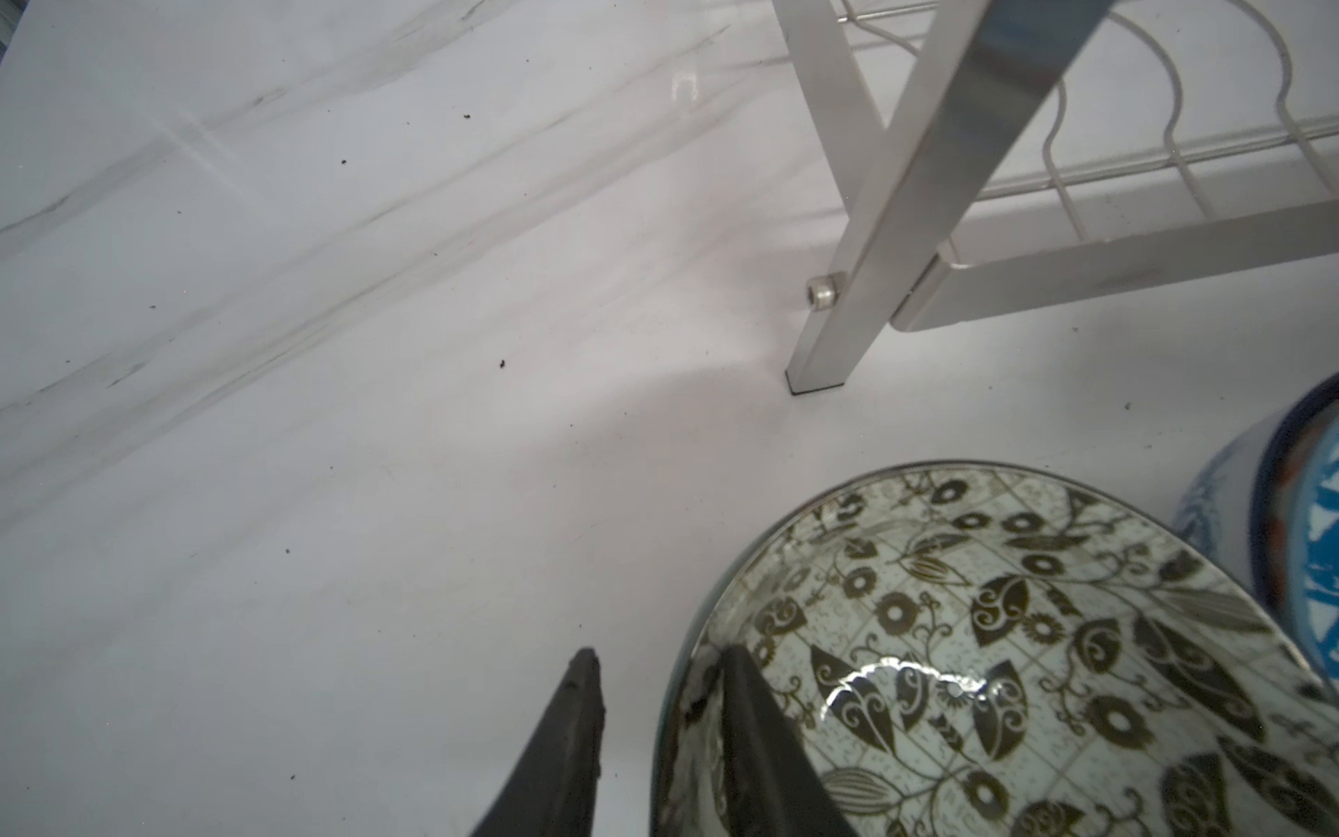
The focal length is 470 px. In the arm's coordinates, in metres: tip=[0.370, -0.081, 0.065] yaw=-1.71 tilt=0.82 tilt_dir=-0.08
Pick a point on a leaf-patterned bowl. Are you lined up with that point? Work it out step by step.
Leaf-patterned bowl: pixel (1015, 653)
Where the gripper would land, going straight down: (659, 678)
Error right in the image ~ 0.085 m
Error up in the image ~ 0.002 m
Image right, in the arm's axes = (cos(yaw), sin(yaw)) = (cos(-1.71), sin(-1.71)) = (-0.139, -0.990)
Image up, in the arm's axes = (-sin(yaw), cos(yaw)) = (0.990, -0.139)
Move = error right * image right + error up * image up = 0.085 * (-0.139, -0.990) + 0.002 * (0.990, -0.139) = (-0.010, -0.084) m
Goal = tip + move = (0.370, -0.081) + (-0.010, -0.084) = (0.360, -0.165) m
Distance to move = sqrt((-0.010)**2 + (-0.084)**2) = 0.085 m
Lined up (within 0.02 m)? 0.085 >= 0.02, so no
